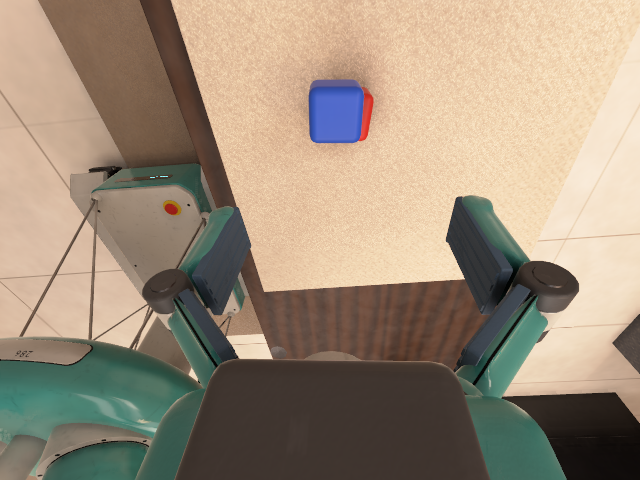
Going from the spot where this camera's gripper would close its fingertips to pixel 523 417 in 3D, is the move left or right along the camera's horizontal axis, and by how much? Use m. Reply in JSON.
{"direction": "right", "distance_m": 0.023}

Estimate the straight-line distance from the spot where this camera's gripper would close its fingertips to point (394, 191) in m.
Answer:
0.30

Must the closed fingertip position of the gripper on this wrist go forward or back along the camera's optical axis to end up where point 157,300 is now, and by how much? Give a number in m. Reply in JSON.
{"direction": "back", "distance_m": 0.043}

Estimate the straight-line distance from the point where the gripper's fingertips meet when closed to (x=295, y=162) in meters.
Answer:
0.28

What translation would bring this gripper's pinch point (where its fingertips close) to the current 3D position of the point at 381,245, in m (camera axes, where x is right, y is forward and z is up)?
(0.092, 0.343, -0.018)

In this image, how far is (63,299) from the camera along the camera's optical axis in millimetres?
1341

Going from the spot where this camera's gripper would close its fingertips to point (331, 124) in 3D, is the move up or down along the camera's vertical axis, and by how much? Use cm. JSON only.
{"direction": "up", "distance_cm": 9.8}

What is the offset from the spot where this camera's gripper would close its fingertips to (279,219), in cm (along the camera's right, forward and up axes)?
(-7.5, 31.1, 2.4)

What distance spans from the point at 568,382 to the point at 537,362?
39.4cm

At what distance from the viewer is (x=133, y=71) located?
2.481 feet

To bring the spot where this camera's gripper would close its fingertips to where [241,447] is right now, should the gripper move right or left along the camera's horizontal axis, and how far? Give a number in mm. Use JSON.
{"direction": "left", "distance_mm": 20}

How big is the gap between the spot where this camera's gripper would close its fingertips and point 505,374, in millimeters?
84

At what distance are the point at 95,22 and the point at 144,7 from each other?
0.53m

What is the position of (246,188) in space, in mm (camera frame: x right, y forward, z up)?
(-107, 414, 75)

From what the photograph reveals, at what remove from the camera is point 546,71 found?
12.68 inches

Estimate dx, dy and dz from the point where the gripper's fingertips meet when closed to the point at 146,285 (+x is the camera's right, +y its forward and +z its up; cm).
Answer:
(-7.1, -3.8, -2.4)

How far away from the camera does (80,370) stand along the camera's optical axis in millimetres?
413

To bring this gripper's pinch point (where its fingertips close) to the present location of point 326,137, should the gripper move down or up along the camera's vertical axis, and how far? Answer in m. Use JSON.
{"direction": "up", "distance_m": 0.088}

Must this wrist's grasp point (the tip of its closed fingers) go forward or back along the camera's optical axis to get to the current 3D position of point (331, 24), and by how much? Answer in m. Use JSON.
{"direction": "forward", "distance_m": 0.161}

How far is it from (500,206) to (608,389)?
241.1 centimetres
